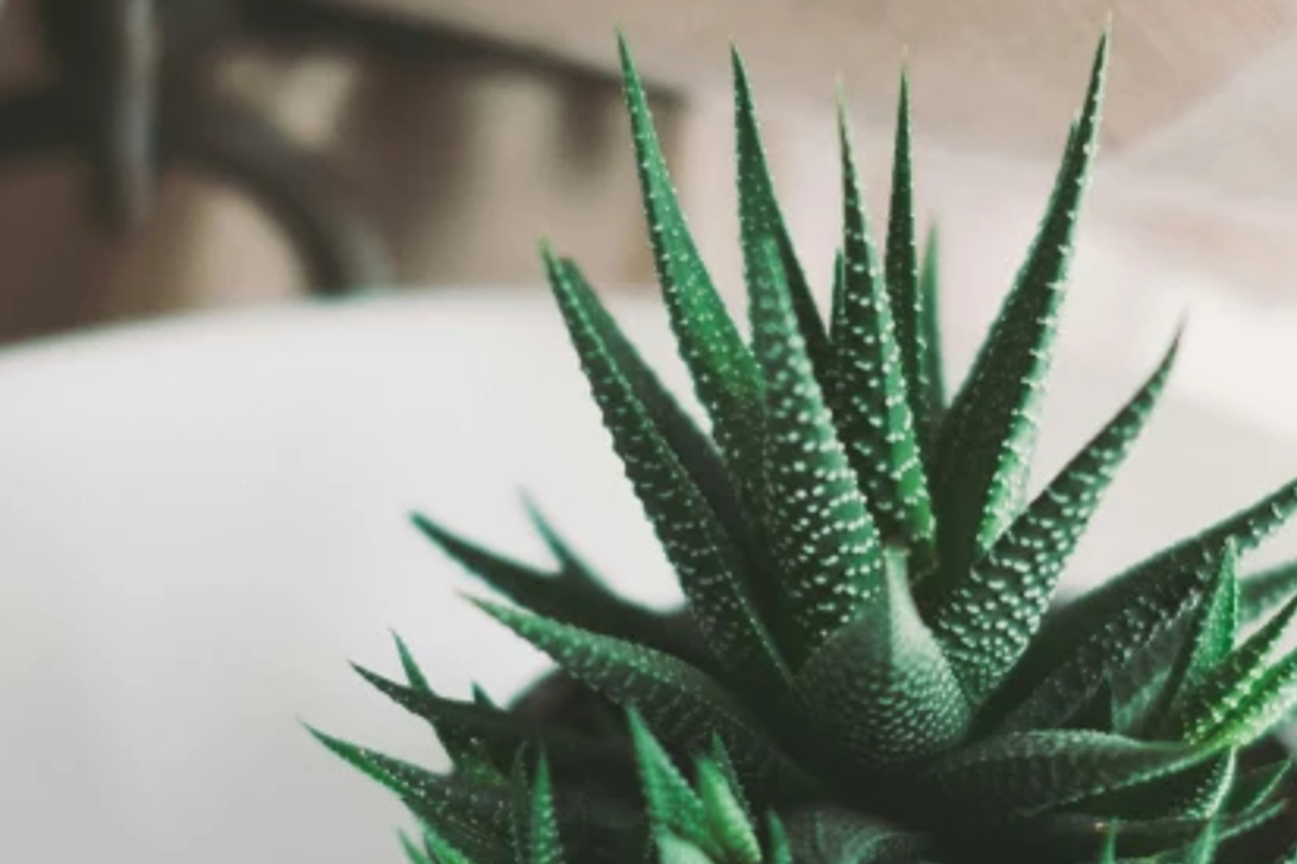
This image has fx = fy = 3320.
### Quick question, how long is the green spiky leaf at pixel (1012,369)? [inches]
It's 2.3 inches long.

